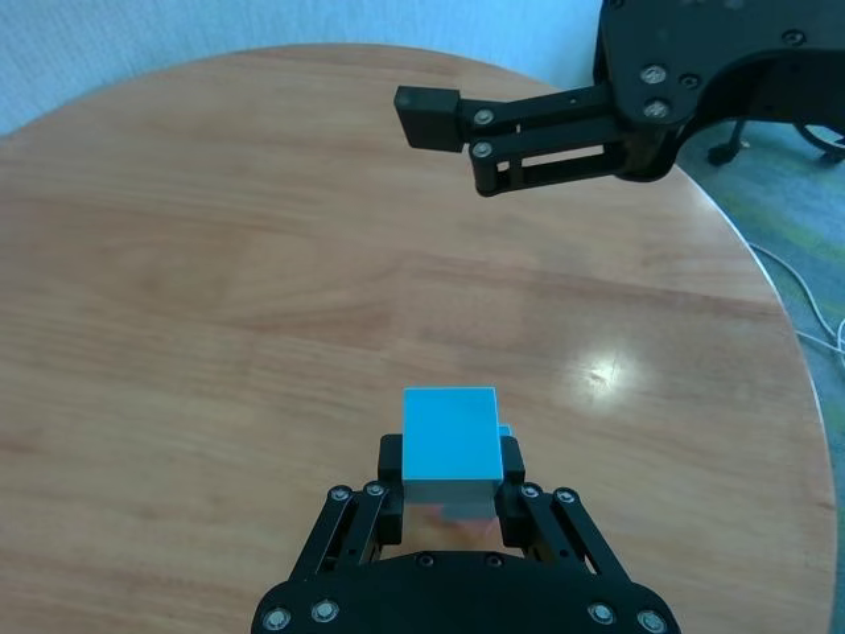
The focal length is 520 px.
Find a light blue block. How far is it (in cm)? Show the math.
Location: (450, 443)
Edges: (452, 387), (452, 503)
Span in the image = 503 − 387 = 116 px
Actual span ≈ 3.7 cm
Depth = focal length × actual span ÷ span in the image = 520 × 3.7 ÷ 116 = 16.6 cm
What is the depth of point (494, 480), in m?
0.15
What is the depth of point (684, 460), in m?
0.26
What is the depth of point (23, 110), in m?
0.40
